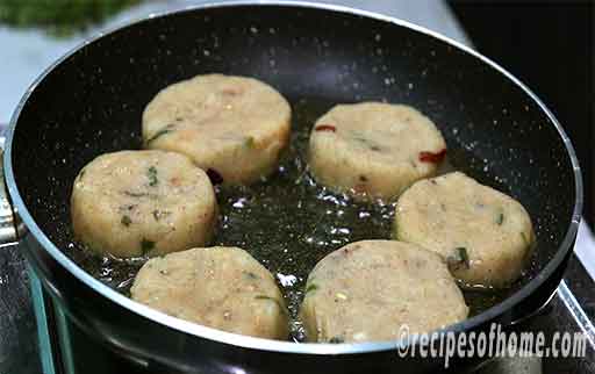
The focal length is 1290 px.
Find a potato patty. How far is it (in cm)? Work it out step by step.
Position in the image: (379, 293)
Opposite edges: (303, 300), (457, 287)
Apparent size = √((457 - 303)² + (300 - 287)²) = 155 px
Real size ≈ 6.0 cm
Depth = focal length · real size / apparent size = 1290 · 6.0 / 155 = 49.9 cm
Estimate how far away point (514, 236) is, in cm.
53.8
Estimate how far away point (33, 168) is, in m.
0.553
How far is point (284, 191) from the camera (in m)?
0.580
